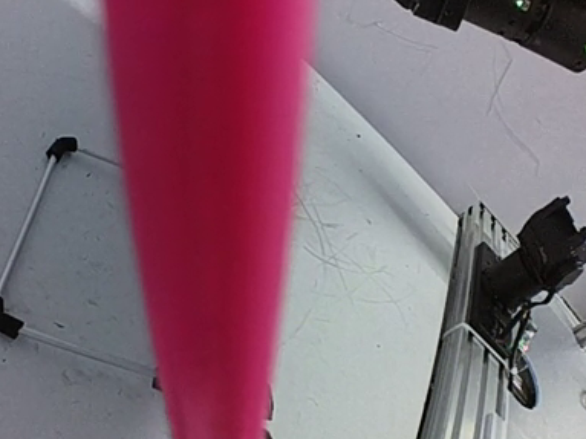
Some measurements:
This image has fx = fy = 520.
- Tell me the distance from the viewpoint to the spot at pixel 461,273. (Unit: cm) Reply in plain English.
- Somewhere near 63.1 centimeters.
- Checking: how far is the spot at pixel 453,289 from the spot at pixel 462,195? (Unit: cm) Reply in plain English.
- Looks like 23.4 centimeters.
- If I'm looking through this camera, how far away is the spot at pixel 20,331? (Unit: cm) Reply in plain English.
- It's about 24.3 centimeters away.
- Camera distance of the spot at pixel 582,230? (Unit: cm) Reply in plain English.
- I'd say 52.9 centimeters.
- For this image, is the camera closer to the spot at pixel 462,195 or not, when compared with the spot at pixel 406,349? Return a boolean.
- False
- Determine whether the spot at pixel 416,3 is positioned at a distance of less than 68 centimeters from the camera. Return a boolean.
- True
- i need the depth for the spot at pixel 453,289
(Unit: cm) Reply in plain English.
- I'd say 60.0 centimeters.
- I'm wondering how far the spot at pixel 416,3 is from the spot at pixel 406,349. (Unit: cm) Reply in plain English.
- I get 30.4 centimeters.
